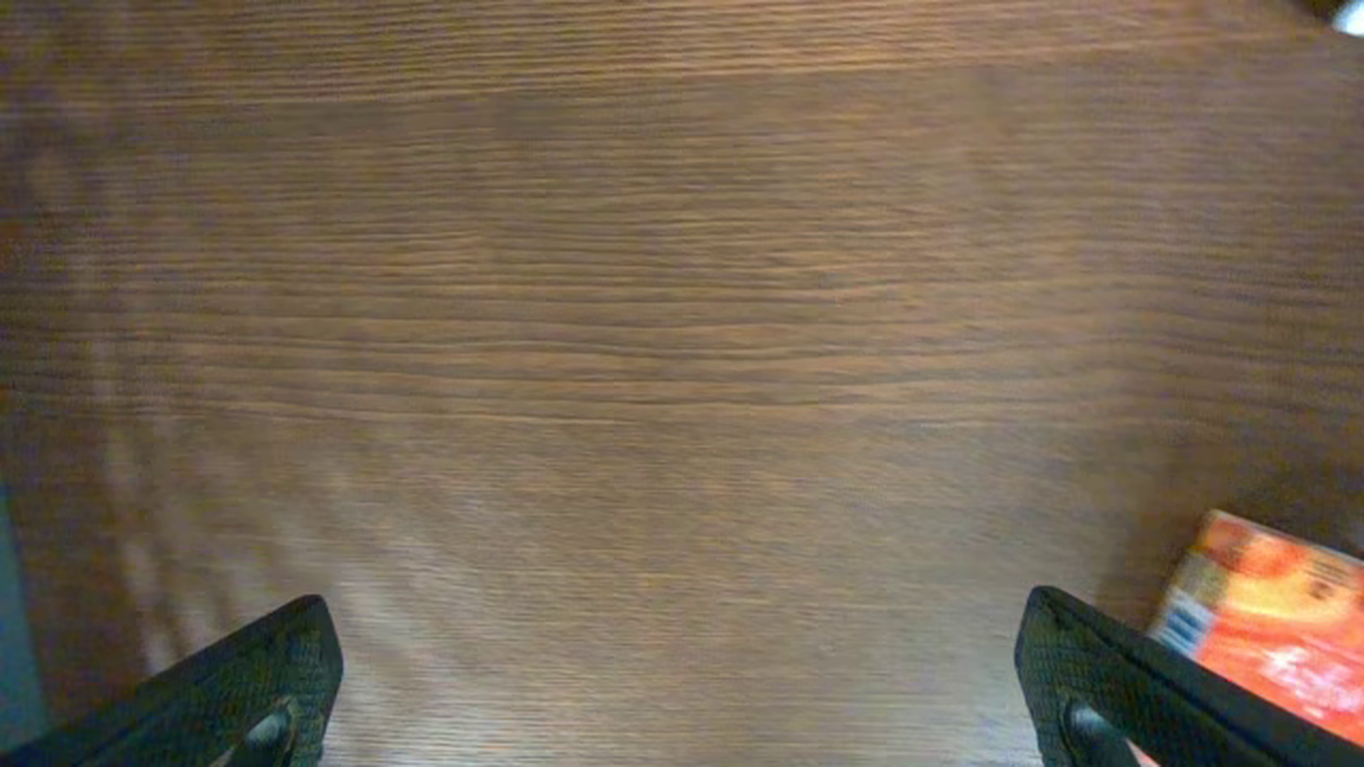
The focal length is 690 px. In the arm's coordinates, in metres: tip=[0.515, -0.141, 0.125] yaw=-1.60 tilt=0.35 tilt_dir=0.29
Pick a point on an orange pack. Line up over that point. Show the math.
Orange pack: at (1262, 610)
Spot straight below the gripper: (727, 438)
Gap right in the image ~ 0.148 m
Gap up in the image ~ -0.039 m
Image right, in the arm's axes = (cos(yaw), sin(yaw)) = (cos(-1.60), sin(-1.60)) = (-0.029, -1.000)
Image up, in the arm's axes = (-sin(yaw), cos(yaw)) = (1.000, -0.029)
Move = gap right * image right + gap up * image up = 0.148 * (-0.029, -1.000) + (-0.039) * (1.000, -0.029) = (-0.043, -0.147) m
Target = tip + move = (0.515, -0.141) + (-0.043, -0.147) = (0.472, -0.288) m
Length of the move = sqrt((-0.043)**2 + (-0.147)**2) = 0.153 m
Lined up before the move (within 0.02 m)? 0.153 >= 0.02, so no
